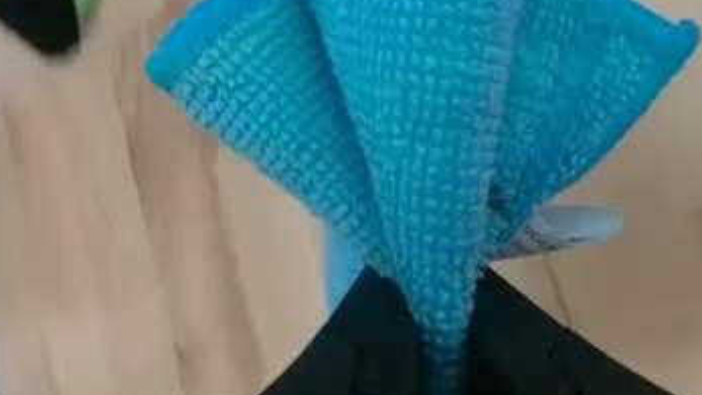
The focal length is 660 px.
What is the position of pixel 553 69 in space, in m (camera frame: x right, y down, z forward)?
(0.027, -0.017, 0.086)

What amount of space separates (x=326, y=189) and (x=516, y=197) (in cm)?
2.6

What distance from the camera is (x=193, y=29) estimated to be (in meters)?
0.087

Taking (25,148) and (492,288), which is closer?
(492,288)

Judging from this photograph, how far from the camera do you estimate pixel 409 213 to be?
83 mm

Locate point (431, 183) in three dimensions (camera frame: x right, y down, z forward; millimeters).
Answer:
(10, -2, 81)

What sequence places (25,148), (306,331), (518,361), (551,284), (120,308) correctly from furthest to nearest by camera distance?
(25,148), (120,308), (306,331), (551,284), (518,361)

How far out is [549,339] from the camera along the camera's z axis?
73 mm

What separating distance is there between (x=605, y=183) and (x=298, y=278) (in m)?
0.133

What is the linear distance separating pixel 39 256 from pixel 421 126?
0.352 meters

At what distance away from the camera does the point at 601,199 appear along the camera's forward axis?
0.219 metres

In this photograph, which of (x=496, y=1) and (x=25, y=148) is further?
(x=25, y=148)

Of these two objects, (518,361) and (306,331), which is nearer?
(518,361)

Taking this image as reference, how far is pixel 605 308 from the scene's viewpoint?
0.219m

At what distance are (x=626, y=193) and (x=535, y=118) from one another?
144 millimetres

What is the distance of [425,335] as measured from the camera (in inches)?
3.15

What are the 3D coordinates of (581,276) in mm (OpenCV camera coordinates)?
(79, 27, 223)

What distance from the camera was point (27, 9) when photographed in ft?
0.749

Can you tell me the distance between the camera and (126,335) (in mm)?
340

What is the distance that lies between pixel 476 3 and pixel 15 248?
380 millimetres

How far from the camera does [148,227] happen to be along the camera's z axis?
332 mm

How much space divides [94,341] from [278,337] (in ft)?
0.397

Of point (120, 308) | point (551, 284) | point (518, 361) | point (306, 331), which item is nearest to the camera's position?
point (518, 361)
